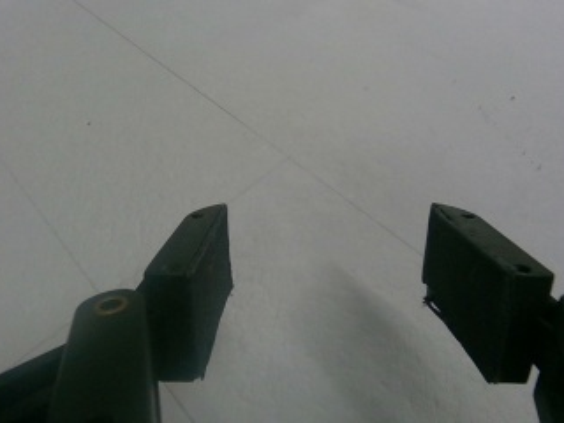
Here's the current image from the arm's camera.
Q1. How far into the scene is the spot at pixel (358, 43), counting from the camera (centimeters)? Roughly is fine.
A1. 22 cm from the camera.

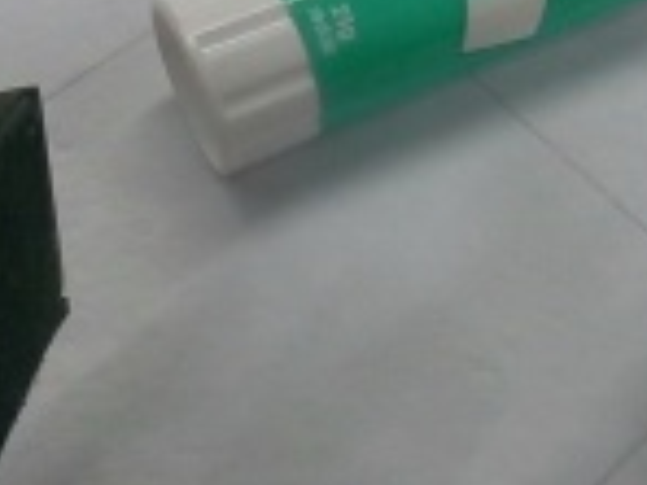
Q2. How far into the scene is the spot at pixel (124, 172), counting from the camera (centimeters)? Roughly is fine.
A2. 14 cm from the camera.

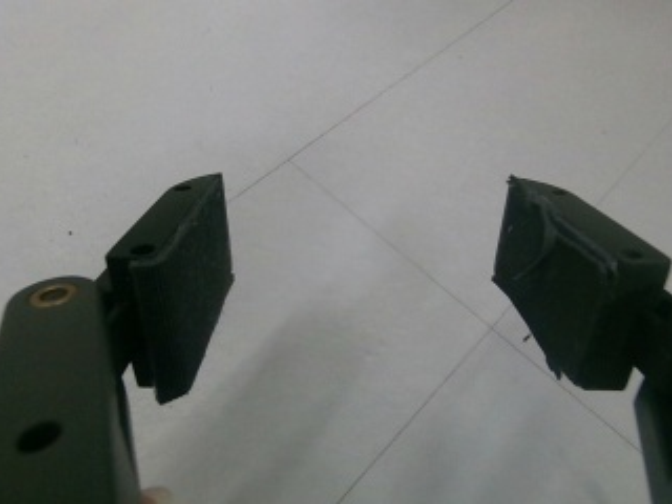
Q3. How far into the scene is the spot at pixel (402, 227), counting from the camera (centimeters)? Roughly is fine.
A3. 16 cm from the camera.

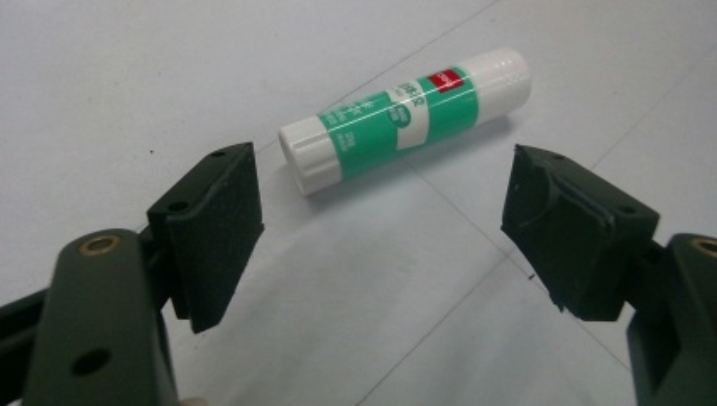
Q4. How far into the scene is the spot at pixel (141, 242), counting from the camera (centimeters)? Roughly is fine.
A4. 7 cm from the camera.

